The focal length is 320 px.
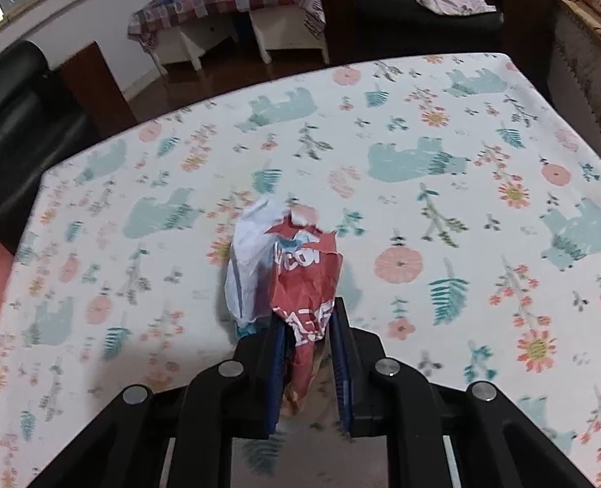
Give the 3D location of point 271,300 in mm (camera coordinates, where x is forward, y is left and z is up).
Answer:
(108, 10, -19)

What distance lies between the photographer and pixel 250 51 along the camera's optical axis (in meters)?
1.63

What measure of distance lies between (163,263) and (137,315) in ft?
0.12

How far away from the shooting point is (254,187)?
0.20 metres

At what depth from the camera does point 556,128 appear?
0.548 ft

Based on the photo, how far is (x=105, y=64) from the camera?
2.821 feet

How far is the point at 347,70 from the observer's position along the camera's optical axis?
242 millimetres

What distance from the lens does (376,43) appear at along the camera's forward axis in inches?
40.46

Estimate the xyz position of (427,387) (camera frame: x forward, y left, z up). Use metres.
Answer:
(0.068, -0.031, -0.036)

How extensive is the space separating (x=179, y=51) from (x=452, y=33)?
1572 mm

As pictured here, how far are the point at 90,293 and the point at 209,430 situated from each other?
0.562 feet

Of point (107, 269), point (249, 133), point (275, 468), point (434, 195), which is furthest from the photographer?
point (249, 133)

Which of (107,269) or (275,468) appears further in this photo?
(107,269)

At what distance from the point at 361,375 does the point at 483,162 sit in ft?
0.53

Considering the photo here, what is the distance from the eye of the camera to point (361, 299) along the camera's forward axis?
140 millimetres

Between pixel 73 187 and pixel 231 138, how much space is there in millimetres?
175

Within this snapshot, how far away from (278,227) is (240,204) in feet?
0.20

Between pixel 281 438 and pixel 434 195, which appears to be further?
pixel 434 195

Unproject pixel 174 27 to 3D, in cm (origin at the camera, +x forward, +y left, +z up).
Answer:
(142.5, 75.2, 125.5)

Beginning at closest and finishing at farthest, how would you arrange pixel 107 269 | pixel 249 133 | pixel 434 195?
pixel 434 195, pixel 107 269, pixel 249 133

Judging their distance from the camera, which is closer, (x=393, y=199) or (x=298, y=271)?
(x=298, y=271)

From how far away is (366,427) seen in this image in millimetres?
66

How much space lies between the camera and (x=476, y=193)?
15.8cm
